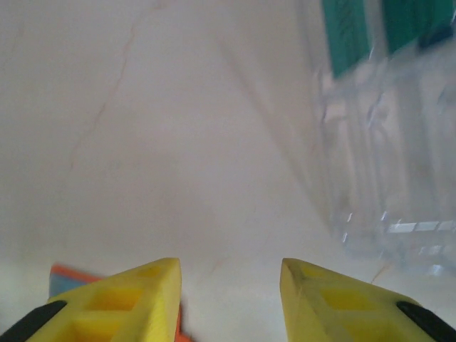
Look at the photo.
> Find the gripper displacement, left-right and up-down in the camera view, that aligns it with the card holder located at (64, 274). In millimetres, please.
166 millimetres to the left and 146 millimetres down.
> Along the approach axis, how far is the card holder located at (64, 274) ahead of the jaws in millimetres?
132 millimetres forward.
